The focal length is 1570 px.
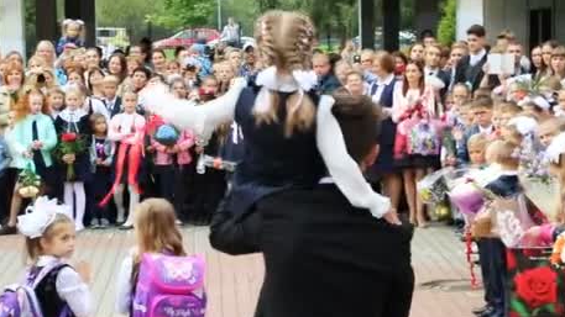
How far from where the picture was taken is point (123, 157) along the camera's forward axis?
17439 mm

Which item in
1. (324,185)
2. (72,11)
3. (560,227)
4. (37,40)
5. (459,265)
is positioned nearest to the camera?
(324,185)

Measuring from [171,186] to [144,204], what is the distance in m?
9.55

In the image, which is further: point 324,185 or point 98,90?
point 98,90

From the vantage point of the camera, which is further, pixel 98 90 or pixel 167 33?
pixel 167 33

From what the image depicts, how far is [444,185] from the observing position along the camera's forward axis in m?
11.5

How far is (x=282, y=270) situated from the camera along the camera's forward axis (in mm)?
5199

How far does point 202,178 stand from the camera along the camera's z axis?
17.8 metres

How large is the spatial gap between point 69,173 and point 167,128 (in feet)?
3.89

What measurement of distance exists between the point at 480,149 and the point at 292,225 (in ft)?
23.0

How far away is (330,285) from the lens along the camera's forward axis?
17.0 feet

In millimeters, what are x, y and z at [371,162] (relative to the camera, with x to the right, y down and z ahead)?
(314, 13, 5538)

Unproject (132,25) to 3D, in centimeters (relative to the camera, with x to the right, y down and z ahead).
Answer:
(-702, -627, 7353)

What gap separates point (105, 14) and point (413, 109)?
58794 mm

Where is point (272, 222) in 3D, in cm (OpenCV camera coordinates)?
(-3, 21, 522)

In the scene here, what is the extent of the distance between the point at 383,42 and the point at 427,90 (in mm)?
22494

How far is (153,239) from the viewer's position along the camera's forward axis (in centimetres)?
805

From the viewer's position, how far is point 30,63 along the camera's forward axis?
62.1ft

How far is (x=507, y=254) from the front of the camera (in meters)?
10.8

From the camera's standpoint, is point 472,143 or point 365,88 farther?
point 365,88

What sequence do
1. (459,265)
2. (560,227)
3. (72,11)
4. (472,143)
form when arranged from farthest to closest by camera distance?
(72,11), (459,265), (472,143), (560,227)

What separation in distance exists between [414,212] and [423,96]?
1394mm

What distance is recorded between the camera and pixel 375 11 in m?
42.5
